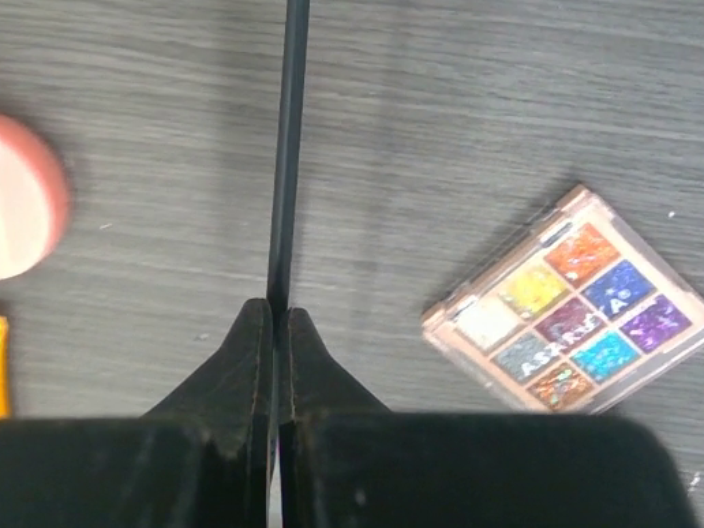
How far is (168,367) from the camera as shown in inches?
8.86

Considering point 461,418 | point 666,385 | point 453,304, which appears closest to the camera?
point 461,418

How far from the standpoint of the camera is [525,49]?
172 millimetres

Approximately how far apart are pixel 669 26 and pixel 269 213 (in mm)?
128

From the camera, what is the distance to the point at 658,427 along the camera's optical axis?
0.242m

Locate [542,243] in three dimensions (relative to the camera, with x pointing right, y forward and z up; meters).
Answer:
(0.060, 0.194, 0.007)

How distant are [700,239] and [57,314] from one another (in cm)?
22.5

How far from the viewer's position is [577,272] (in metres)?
0.201

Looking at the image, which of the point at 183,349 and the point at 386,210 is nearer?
the point at 386,210

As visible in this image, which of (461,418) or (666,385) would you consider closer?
(461,418)

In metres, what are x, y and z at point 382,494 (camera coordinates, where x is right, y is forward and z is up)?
(0.002, 0.032, -0.012)

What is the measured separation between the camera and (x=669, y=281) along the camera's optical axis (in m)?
0.197

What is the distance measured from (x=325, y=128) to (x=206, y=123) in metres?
0.037

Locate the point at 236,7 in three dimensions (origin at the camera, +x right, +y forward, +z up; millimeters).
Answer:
(-33, 164, 73)

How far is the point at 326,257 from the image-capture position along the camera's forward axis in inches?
7.99

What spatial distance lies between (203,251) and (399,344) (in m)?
0.079

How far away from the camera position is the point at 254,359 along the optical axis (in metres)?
0.101

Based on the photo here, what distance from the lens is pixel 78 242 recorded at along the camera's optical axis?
198 mm

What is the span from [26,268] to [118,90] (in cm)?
6.6

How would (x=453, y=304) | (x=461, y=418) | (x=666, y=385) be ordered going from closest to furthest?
(x=461, y=418) < (x=453, y=304) < (x=666, y=385)

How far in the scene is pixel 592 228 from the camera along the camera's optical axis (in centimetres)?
19.3

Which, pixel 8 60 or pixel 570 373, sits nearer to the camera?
pixel 8 60

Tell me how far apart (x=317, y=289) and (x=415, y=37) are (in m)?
0.089
